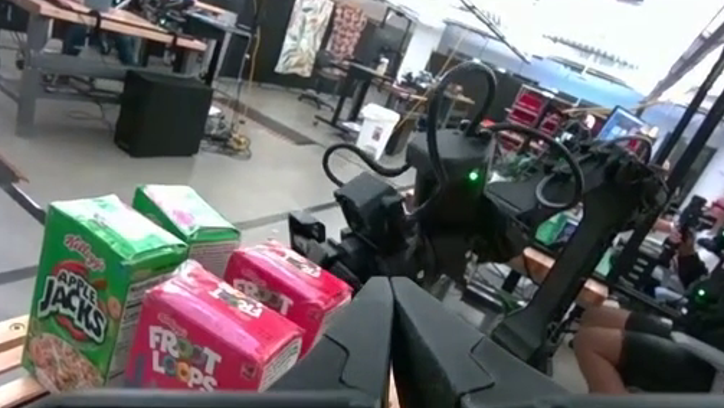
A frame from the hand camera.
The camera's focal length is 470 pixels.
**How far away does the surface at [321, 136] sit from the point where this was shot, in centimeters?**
I'd say 567.7 cm.

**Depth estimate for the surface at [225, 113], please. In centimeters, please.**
The surface at [225, 113] sits about 462.9 cm away.

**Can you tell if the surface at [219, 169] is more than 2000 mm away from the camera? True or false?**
True.

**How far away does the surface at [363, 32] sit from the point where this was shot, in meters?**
5.383 m.

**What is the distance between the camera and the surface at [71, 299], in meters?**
Around 0.263 m.

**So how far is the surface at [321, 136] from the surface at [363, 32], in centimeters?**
Around 128.0 cm, point to point.

